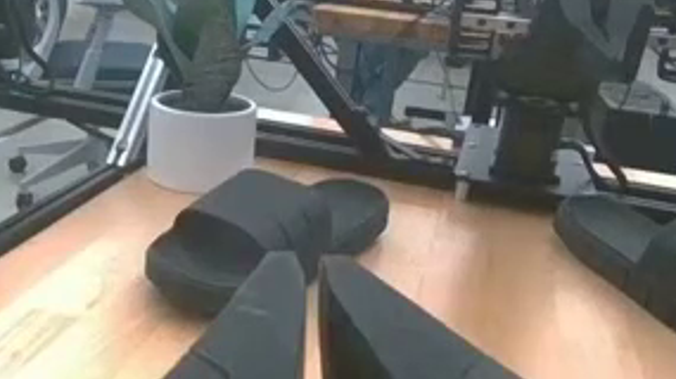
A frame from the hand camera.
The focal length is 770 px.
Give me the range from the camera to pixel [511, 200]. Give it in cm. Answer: Roughly 75.2 cm
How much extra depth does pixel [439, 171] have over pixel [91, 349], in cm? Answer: Roughly 33.5 cm
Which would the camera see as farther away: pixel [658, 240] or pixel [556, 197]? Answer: Pixel [556, 197]
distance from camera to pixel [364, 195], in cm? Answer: Roughly 64.3 cm
